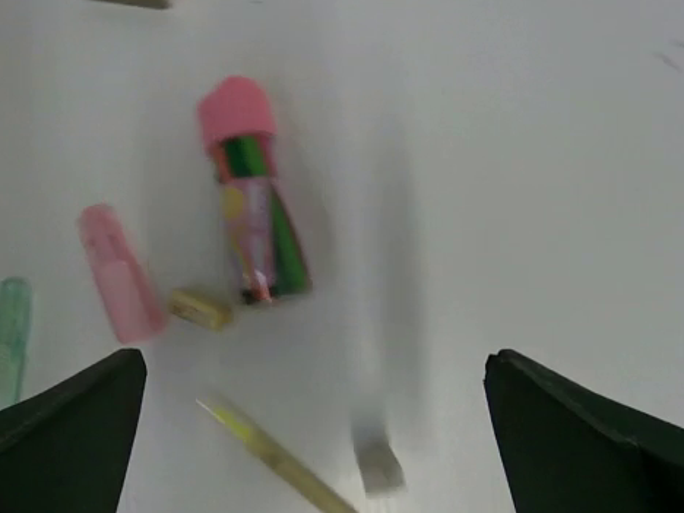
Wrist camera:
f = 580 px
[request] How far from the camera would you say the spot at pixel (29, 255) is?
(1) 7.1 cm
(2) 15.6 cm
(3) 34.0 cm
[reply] (3)
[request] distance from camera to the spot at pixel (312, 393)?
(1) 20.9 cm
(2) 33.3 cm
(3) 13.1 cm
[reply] (2)
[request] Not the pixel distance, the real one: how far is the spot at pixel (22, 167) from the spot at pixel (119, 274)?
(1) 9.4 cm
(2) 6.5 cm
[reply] (1)
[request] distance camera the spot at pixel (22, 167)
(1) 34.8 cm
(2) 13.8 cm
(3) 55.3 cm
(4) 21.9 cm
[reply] (1)
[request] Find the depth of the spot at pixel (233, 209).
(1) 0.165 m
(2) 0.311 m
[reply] (2)
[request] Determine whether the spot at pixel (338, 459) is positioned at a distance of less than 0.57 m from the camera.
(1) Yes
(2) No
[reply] (1)
